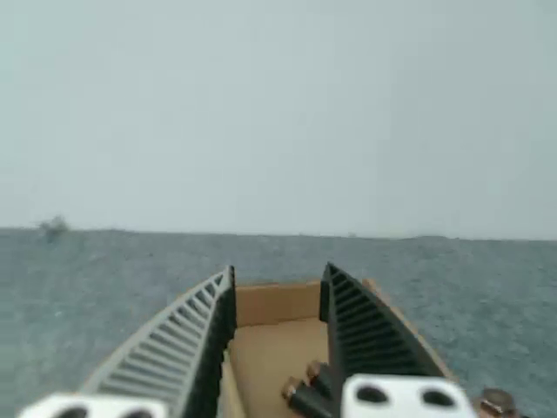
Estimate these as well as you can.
(1) Which has the larger distance to the camera, the point at (278, 158) or the point at (384, 386)?
Solution: The point at (278, 158) sits farther back.
(2) What's the distance to the box at (270, 347) from the camera position? No need to be exact.
Solution: It's roughly 13 inches from the lens.
(3) Are the camera and the point at (369, 141) separated by more than 40 inches? (yes/no)
Solution: No.
(4) From this vantage point, how far off is the point at (538, 212)? No need to be exact.
Solution: It's 25 inches away.
(5) How do the point at (553, 146) and the point at (194, 254) compare, which is closer to the camera?
Solution: The point at (194, 254) is closer to the camera.
(6) I'd like the distance from the camera to the point at (375, 29). No need to be exact.
Solution: That's 18 inches.
(7) Please compute the straight-line distance between the point at (553, 146) and the box at (270, 347). No need to be exact.
Solution: Looks like 21 inches.
(8) The point at (384, 386) to the point at (278, 158), how far? No need to be exact.
Solution: Somewhere around 18 inches.
